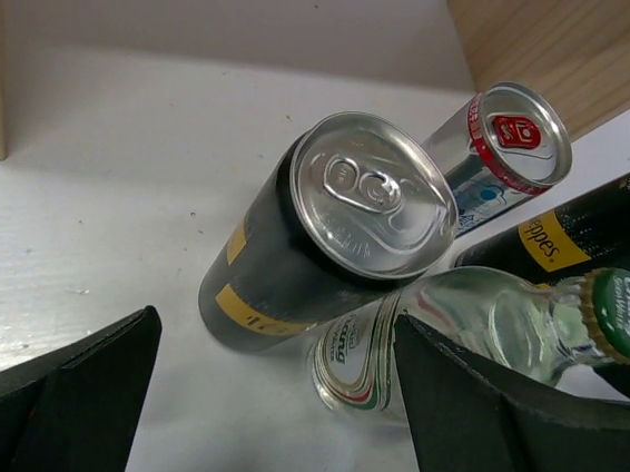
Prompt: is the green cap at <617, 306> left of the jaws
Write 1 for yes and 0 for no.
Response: 0

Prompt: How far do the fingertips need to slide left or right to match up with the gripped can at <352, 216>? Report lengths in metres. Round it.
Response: 0.02 metres right

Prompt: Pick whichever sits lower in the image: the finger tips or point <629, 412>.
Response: point <629, 412>

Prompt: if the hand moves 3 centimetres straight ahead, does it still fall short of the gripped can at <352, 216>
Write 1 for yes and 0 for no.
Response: 0

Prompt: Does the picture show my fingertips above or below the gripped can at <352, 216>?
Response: below

